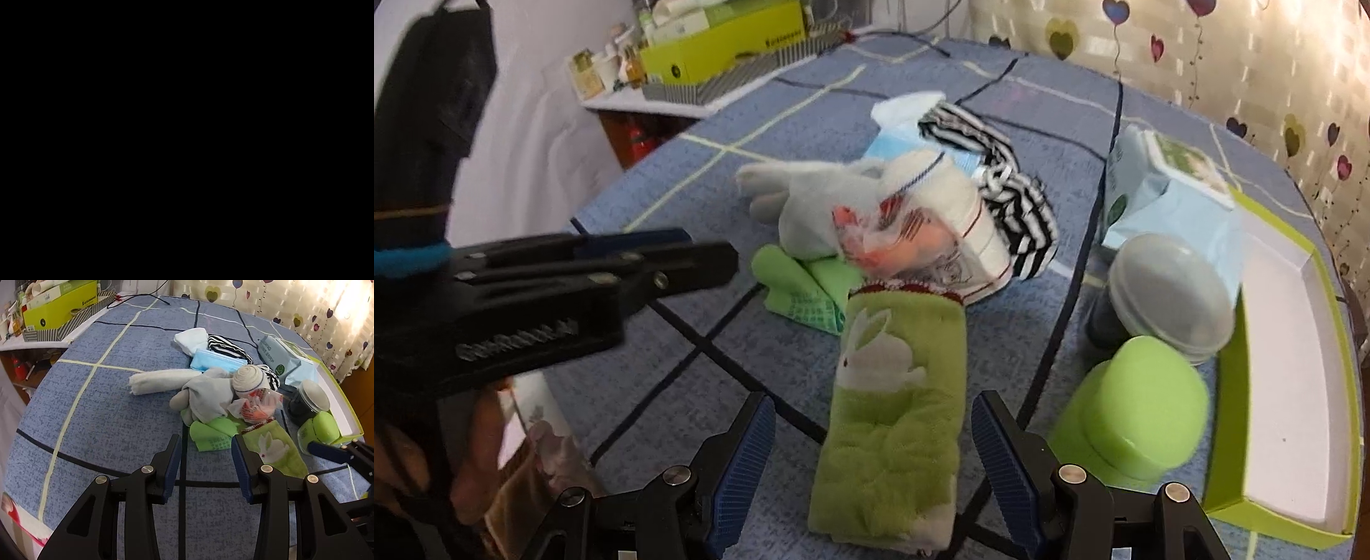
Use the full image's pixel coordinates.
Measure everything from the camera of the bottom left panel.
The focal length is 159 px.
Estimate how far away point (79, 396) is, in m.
0.177
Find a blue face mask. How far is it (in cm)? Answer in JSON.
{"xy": [216, 360], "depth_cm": 23.7}
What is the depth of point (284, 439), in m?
0.172
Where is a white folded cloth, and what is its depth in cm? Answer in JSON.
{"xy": [192, 339], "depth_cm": 26.4}
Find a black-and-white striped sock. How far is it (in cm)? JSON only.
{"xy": [227, 346], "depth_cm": 25.8}
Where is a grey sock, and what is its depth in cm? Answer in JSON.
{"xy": [206, 395], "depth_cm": 17.3}
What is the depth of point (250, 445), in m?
0.173
